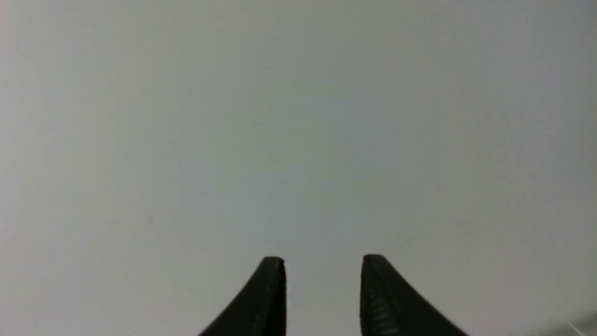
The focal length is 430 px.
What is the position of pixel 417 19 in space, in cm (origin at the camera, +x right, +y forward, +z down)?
(11.7, 42.2, -14.5)

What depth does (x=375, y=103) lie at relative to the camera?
1.444 ft

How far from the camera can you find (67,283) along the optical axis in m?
0.474

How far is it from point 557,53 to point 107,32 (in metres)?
0.444

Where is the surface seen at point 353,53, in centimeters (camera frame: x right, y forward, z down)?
(5.5, 42.8, -11.5)

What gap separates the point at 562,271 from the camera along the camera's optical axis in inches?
19.51

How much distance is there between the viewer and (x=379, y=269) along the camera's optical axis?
10.4 centimetres

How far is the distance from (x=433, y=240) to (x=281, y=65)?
255mm

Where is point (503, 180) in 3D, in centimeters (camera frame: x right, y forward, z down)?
(22.4, 46.5, 1.3)

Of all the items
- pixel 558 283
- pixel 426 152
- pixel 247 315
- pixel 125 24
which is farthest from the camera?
pixel 558 283

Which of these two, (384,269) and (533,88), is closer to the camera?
(384,269)

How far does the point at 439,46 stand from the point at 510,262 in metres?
0.260

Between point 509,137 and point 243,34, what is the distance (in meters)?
0.296

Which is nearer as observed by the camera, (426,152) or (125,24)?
(125,24)

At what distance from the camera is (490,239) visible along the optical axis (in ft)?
1.581

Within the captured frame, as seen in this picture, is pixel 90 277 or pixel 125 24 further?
pixel 90 277

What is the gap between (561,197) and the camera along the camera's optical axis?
0.473 m

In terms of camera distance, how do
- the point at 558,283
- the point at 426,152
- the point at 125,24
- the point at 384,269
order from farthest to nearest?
the point at 558,283 → the point at 426,152 → the point at 125,24 → the point at 384,269

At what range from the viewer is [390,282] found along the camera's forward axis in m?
0.096

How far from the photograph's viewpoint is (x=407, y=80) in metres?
0.436

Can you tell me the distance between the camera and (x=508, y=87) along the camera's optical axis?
44.0cm

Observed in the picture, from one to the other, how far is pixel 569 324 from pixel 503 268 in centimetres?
12.1

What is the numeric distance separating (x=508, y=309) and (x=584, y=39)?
1.019 feet
